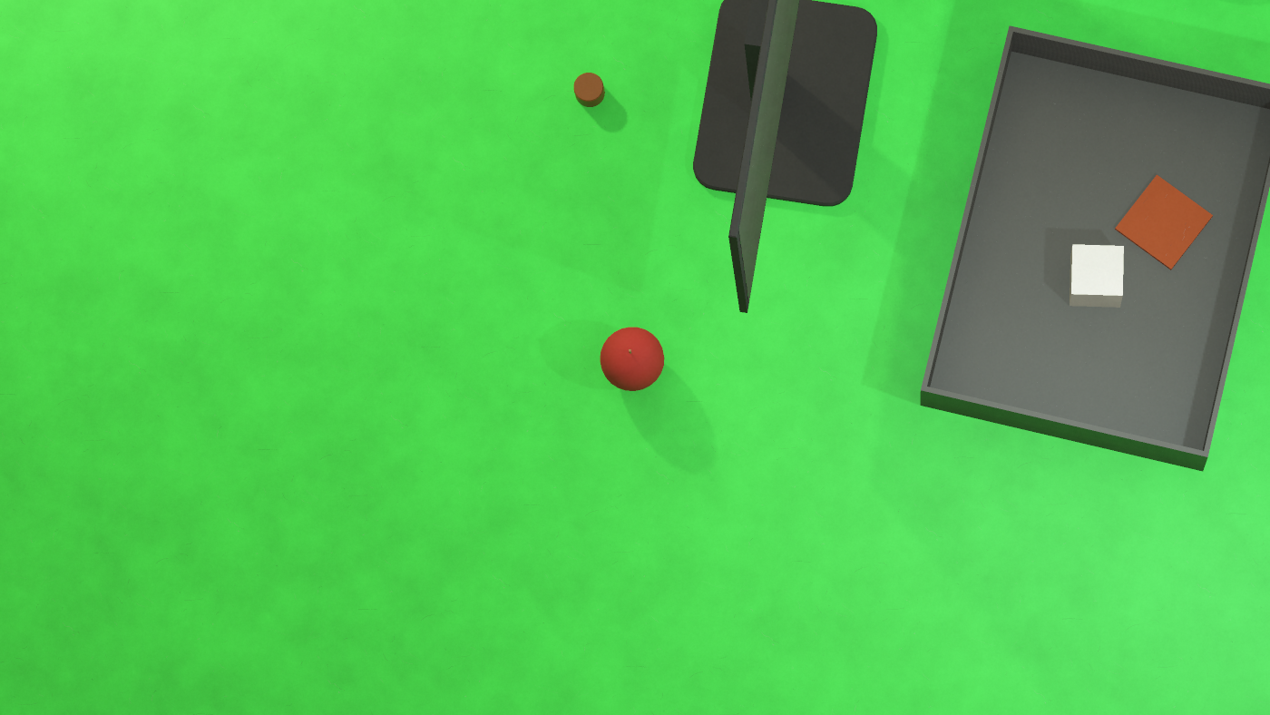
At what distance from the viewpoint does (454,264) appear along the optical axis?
465.2 cm

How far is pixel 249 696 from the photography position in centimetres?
456.4

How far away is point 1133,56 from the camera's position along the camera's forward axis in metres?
4.581

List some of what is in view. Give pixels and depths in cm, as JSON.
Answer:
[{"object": "cylinder", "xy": [589, 89], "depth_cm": 466.0}, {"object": "cube", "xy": [1096, 276], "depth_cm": 455.2}]

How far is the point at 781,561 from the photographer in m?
4.563

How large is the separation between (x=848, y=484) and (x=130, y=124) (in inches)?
33.89

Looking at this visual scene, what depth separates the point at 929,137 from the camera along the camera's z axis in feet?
15.264

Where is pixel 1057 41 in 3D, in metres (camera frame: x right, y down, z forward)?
(0.440, -0.329, 4.590)

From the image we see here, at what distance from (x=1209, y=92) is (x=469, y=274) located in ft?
2.630

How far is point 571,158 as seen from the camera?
467.0 cm

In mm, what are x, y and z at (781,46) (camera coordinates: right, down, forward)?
(147, -312, 4422)

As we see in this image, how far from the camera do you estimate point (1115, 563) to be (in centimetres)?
454.2

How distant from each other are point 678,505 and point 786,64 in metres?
0.471

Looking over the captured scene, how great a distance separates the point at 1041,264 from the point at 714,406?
374 millimetres

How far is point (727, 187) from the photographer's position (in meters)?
4.643
